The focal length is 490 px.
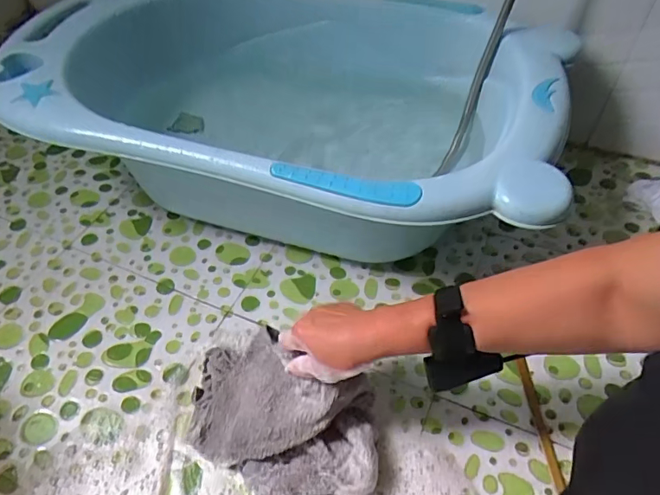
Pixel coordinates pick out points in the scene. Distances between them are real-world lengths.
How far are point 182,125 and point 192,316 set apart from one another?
1.152 feet

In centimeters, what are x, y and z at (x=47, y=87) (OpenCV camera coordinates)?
(-37.5, -21.1, 64.5)

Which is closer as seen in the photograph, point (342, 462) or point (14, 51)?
point (342, 462)

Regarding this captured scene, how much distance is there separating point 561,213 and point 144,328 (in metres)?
0.541

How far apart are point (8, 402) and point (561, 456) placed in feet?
2.192

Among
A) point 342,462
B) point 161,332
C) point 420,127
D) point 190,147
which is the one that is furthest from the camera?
point 420,127

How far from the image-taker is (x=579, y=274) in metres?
0.389

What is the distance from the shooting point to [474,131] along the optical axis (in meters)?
0.829

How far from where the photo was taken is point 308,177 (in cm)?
54.6

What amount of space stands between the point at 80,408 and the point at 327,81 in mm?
693

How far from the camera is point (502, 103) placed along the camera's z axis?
83.0 cm

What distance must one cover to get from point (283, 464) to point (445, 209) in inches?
12.84

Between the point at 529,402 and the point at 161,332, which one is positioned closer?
the point at 529,402

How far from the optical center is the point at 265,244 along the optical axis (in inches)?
29.93

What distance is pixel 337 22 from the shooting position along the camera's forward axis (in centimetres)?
85.3

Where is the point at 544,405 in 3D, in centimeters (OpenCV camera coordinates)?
(25.9, 19.1, 59.2)

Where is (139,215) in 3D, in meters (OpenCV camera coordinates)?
(-0.315, -0.053, 0.801)

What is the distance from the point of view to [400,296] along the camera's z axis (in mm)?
708

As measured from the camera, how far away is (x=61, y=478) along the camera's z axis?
1.749ft

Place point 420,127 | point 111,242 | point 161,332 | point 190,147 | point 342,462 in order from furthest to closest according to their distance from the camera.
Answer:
point 420,127
point 111,242
point 161,332
point 190,147
point 342,462

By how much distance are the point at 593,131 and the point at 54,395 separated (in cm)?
96.1

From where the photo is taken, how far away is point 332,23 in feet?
2.814
